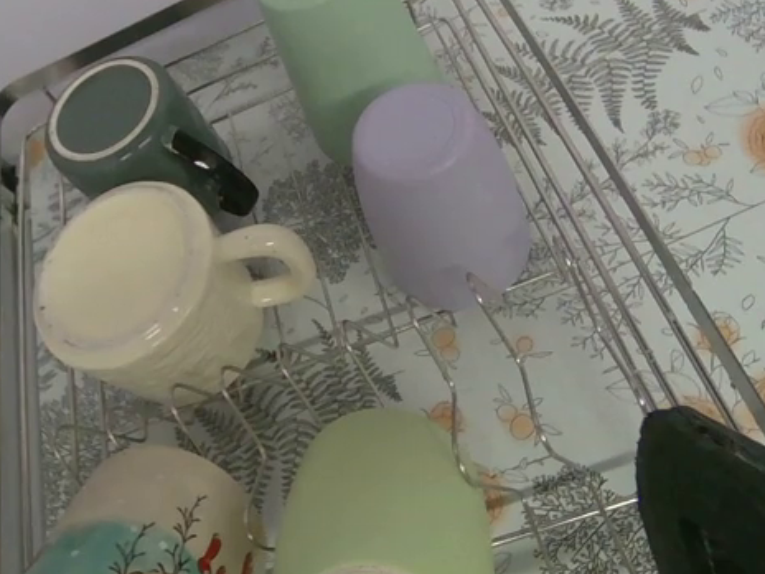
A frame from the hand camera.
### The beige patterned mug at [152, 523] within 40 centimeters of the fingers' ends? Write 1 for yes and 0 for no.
1

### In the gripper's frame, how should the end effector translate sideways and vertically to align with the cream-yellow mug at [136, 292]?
left by 7.5 centimeters, then down by 11.5 centimeters

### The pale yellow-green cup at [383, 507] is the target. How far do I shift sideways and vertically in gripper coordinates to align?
right by 2.9 centimeters, then down by 12.1 centimeters

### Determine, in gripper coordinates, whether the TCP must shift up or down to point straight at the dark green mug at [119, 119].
down

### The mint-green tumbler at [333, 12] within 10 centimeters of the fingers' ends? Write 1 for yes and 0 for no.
0

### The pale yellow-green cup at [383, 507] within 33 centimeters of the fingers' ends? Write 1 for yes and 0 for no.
1

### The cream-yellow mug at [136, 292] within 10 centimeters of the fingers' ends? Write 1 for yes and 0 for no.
0

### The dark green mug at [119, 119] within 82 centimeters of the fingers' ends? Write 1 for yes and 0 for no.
1

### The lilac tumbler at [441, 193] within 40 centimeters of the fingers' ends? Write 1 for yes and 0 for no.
1

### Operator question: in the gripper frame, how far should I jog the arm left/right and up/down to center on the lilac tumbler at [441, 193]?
right by 6.1 centimeters, then down by 5.5 centimeters

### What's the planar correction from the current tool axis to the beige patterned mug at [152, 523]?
left by 5.5 centimeters, then down by 16.1 centimeters

